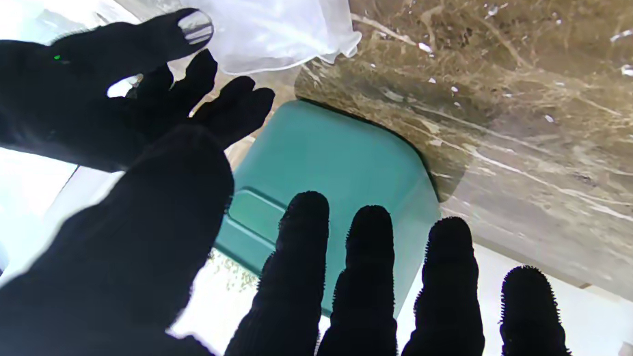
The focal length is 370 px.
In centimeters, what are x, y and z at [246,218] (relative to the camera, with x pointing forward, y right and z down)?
(29.5, -5.4, 3.2)

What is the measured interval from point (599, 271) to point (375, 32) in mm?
347

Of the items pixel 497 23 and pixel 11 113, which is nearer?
pixel 497 23

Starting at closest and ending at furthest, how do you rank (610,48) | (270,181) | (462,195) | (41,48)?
(610,48) < (41,48) < (270,181) < (462,195)

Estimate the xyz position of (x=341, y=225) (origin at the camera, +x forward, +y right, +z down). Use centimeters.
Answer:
(27.6, 1.9, 3.6)

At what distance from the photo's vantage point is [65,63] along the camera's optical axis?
0.180 metres

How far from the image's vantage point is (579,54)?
130mm

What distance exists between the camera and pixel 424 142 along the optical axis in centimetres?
28.6

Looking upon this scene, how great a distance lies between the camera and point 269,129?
1.114 ft

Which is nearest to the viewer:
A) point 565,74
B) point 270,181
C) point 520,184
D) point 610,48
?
point 610,48

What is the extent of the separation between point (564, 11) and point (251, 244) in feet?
0.767

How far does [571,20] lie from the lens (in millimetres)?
120

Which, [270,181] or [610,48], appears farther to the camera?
[270,181]

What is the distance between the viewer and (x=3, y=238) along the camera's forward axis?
1652mm

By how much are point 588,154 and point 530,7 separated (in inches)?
3.95

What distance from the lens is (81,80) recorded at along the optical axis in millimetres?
185

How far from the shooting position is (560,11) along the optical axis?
0.120 meters

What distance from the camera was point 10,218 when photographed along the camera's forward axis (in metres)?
1.689

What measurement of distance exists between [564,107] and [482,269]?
0.457 metres

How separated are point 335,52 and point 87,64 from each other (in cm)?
12.9

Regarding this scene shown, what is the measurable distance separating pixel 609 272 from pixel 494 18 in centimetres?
33.7

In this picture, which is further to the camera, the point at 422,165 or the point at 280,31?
the point at 422,165

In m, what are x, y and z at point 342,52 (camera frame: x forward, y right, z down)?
(0.219, 0.016, -0.073)
